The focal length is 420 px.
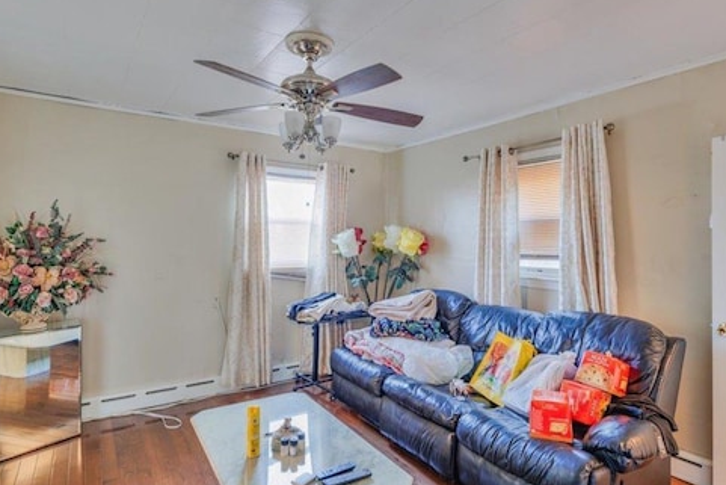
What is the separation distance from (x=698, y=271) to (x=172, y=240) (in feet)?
12.6

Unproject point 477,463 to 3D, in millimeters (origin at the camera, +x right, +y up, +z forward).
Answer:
(611, -1169, 2183)

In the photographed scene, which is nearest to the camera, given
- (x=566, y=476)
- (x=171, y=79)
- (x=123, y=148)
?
(x=566, y=476)

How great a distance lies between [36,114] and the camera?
10.7 feet

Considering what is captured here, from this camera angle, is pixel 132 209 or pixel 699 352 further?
pixel 132 209

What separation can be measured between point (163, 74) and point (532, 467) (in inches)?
122

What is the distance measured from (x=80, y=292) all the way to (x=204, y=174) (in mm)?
1338

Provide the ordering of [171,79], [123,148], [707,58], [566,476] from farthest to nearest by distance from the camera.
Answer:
[123,148]
[171,79]
[707,58]
[566,476]

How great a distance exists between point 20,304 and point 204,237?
52.6 inches

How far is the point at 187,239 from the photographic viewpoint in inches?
149

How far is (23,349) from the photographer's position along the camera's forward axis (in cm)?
287

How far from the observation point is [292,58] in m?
2.49

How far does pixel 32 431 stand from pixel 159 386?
87 cm

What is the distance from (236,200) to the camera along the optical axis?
3.93 m

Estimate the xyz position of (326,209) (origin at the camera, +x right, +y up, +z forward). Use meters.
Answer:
(-0.35, 0.33, 4.32)

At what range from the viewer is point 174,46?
2402mm

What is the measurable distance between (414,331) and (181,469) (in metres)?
1.83

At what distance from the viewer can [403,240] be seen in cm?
420

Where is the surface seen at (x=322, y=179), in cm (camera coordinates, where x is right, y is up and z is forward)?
(-40, 64, 435)

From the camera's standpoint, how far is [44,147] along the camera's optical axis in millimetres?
3276

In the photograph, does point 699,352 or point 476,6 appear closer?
point 476,6

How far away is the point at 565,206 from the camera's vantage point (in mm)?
2932

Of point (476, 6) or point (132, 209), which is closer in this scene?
point (476, 6)
